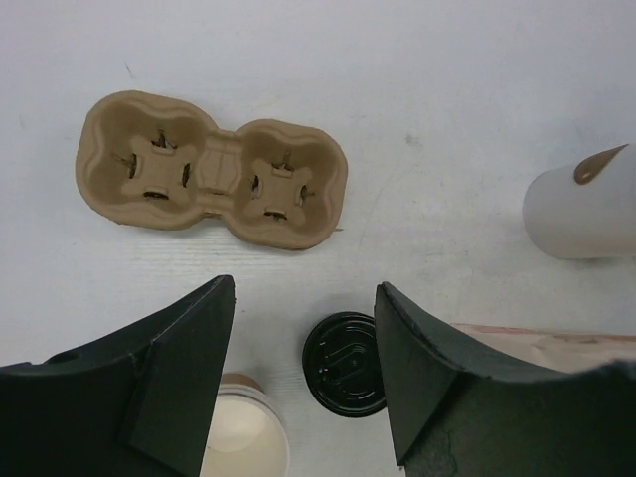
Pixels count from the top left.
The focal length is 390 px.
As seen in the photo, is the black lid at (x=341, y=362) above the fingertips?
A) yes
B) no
B)
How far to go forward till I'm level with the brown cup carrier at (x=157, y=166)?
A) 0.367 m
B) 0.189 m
B)
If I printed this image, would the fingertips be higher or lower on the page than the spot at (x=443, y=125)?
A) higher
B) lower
B)
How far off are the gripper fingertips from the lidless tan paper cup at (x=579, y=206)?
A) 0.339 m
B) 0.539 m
A)
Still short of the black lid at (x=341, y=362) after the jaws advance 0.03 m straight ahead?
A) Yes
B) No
A)
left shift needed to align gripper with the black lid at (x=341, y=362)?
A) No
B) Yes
A)
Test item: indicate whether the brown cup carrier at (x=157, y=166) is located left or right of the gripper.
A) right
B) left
B)
